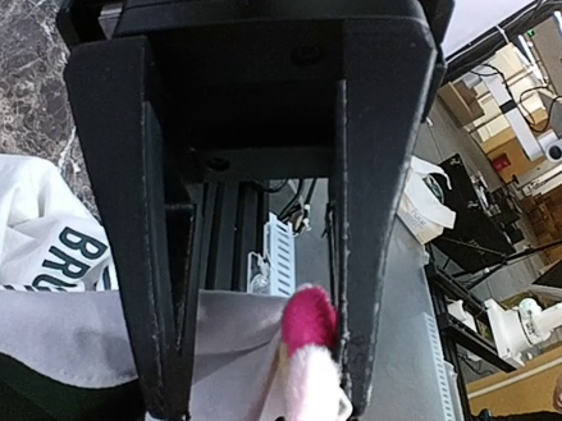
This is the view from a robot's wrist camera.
- Does the spot at pixel (106,215) lie farther from the camera than the spot at pixel (483,211)? (Y/N)
- N
- closer one? the spot at pixel (176,12) / the spot at pixel (530,289)
- The spot at pixel (176,12)
- What distance is the spot at pixel (377,173) from the camera at in m?
- Approx. 0.08 meters
- How far off is the spot at pixel (552,46) from whoever took this picture in m?
- Approx. 4.39 meters
- At what distance from the camera does the spot at pixel (517,390) appear in m?
- Approx. 2.25 meters
- I'm wondering how far the spot at pixel (106,215) is from the spot at pixel (483,211). Answer in m.
- Approx. 3.69 meters
